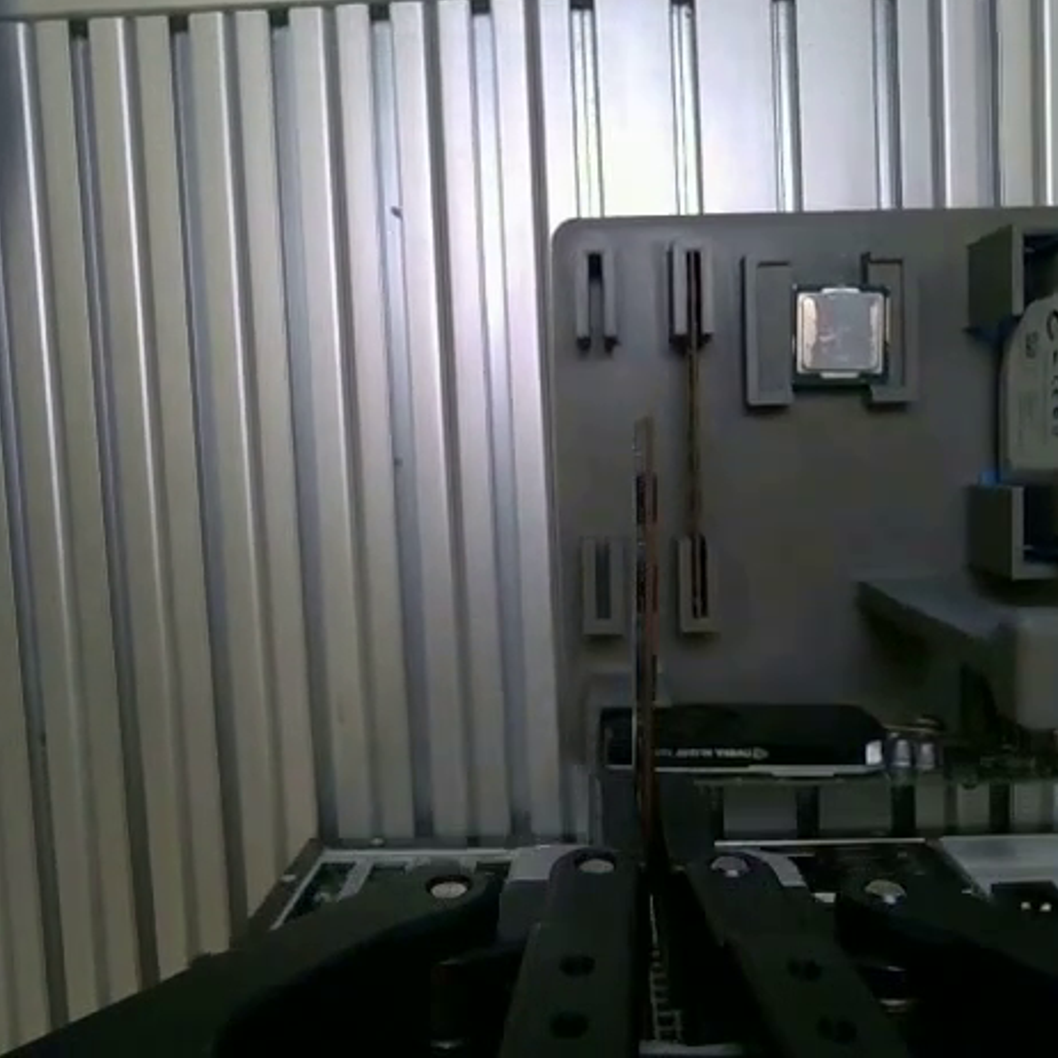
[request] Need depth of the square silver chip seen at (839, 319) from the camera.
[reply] 33.5 centimetres
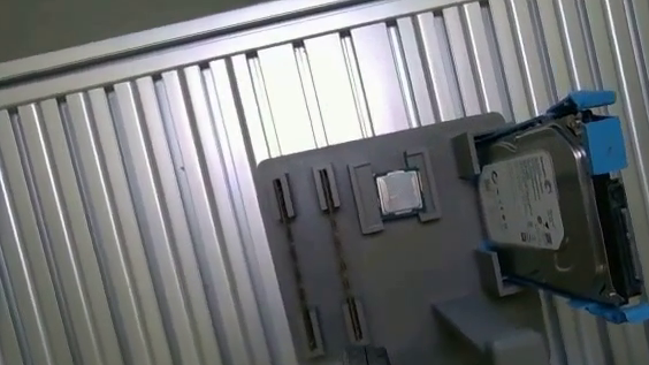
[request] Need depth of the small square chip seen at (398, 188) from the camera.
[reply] 35.6 centimetres
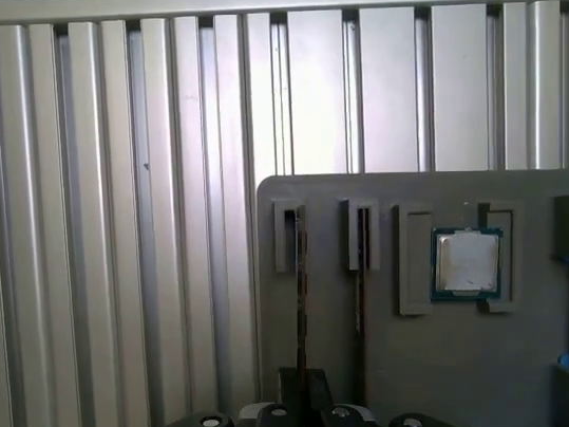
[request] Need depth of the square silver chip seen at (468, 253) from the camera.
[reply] 21.1 centimetres
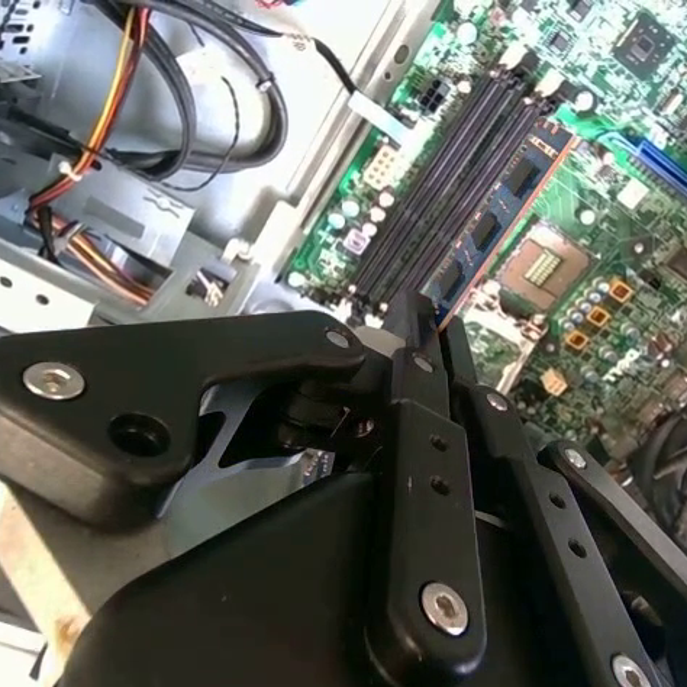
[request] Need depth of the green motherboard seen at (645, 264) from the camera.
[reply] 32.1 centimetres
